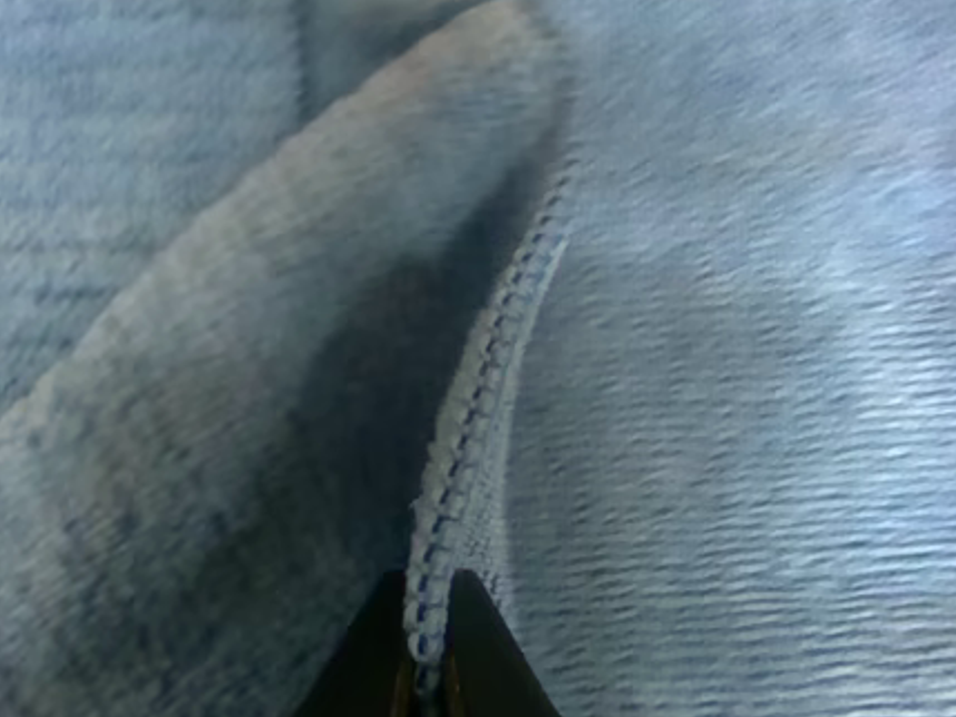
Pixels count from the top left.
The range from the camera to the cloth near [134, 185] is one hundred twenty-two millimetres.
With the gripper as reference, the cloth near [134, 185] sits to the left.
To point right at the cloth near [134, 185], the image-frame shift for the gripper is up.
